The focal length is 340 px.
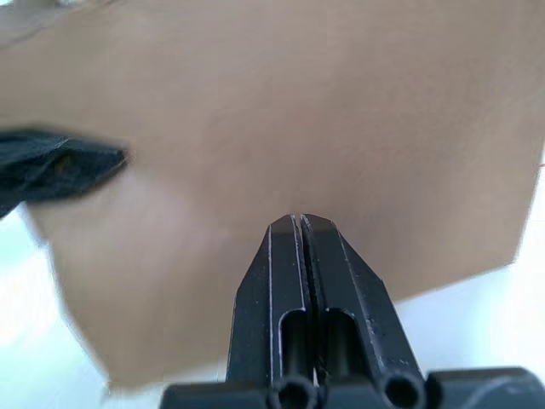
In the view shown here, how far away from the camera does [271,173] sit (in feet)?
0.337

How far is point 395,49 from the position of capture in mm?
94

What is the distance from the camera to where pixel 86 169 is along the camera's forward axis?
109 millimetres

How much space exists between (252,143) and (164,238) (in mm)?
42

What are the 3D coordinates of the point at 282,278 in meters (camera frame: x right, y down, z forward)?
(0.003, 0.015, 0.069)

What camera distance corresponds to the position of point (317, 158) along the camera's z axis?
10.1cm

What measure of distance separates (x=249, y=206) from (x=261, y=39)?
49 millimetres

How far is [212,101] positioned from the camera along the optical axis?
0.334ft

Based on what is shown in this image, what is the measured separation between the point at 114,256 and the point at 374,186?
0.088m

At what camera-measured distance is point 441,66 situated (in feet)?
0.308

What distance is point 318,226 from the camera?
0.083 meters

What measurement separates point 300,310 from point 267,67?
69 millimetres

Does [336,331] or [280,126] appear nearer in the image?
[336,331]

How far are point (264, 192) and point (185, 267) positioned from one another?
0.119ft

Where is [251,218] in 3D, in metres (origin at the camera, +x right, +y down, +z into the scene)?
(-0.005, 0.004, 0.107)

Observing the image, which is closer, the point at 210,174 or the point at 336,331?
the point at 336,331

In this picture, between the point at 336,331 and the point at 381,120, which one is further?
the point at 381,120

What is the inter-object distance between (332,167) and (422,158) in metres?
0.027

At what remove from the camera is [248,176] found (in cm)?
10.4

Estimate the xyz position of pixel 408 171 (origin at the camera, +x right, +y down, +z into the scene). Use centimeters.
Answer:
(4.3, -1.0, 10.2)

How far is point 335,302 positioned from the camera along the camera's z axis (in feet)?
0.205
